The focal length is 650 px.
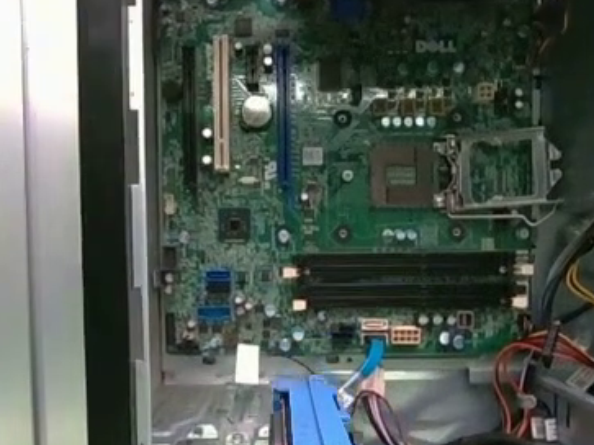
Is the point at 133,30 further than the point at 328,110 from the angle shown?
No

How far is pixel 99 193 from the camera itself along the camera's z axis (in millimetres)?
272

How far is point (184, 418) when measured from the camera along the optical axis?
1.069 ft

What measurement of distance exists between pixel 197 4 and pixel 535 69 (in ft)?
0.732

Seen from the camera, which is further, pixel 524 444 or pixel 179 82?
pixel 179 82

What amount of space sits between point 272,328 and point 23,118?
0.223 metres

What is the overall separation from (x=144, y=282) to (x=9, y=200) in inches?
8.53

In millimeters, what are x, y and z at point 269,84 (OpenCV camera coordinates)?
(-18, -89, 431)

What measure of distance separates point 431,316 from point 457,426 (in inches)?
3.19

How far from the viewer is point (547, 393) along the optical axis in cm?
39.5

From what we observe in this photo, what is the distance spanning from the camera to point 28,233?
441 millimetres

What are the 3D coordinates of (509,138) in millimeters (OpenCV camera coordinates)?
(133, -52, 417)

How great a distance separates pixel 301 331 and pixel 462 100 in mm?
182

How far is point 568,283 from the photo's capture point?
0.401 metres

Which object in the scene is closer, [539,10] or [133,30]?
[133,30]

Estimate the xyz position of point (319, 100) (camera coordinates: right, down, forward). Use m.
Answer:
(0.014, -0.078, 0.432)

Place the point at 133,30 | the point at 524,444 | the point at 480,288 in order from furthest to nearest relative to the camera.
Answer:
1. the point at 480,288
2. the point at 524,444
3. the point at 133,30

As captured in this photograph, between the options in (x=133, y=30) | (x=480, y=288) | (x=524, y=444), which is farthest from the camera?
(x=480, y=288)

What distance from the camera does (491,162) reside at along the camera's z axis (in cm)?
43.0

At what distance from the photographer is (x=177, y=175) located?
0.427 meters

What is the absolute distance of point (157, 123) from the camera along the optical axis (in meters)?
0.429

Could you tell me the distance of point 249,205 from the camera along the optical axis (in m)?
0.427

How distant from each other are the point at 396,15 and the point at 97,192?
25.2 centimetres
